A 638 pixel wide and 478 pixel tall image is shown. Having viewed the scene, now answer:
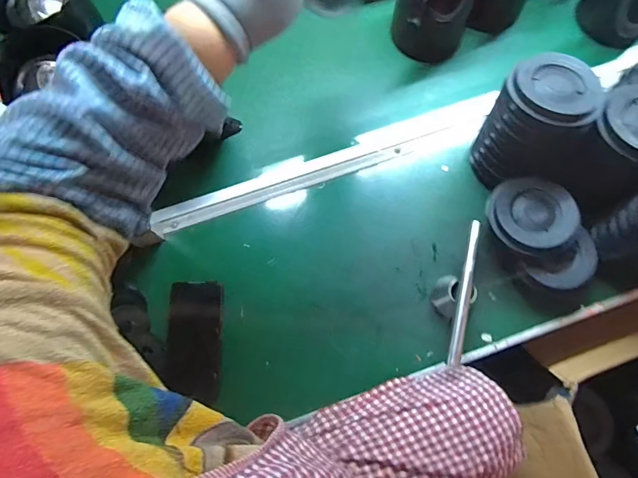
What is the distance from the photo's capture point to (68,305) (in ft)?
0.833

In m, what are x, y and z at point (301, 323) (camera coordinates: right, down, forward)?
(-0.026, 0.123, 0.602)

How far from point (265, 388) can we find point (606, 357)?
0.521 meters

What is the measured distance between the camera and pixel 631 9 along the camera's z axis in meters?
0.675

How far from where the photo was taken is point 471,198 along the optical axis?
25.55 inches

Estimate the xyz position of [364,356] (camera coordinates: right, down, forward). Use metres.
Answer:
(0.066, 0.169, 0.592)

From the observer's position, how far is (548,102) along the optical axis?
0.535 m

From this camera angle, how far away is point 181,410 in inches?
11.67

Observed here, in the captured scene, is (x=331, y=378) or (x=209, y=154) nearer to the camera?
(x=331, y=378)

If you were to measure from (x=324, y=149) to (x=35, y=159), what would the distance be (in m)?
0.504

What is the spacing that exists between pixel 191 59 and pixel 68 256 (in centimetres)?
16.2

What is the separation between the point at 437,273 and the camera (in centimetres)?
62.0

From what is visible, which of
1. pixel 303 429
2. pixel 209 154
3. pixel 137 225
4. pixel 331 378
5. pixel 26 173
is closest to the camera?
pixel 26 173

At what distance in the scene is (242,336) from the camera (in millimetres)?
596

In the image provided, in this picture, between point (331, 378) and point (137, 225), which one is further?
point (331, 378)

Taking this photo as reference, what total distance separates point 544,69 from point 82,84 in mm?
529

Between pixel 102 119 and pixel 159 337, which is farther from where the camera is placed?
pixel 159 337

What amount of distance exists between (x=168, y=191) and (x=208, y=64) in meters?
0.392

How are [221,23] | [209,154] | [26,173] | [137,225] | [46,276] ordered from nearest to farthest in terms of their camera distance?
1. [46,276]
2. [26,173]
3. [221,23]
4. [137,225]
5. [209,154]

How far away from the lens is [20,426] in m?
0.190

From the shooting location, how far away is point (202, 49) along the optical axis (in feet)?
1.019

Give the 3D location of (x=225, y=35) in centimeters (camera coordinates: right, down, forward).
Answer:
(-7.2, -15.7, 32.0)

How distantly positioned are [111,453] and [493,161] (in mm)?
601
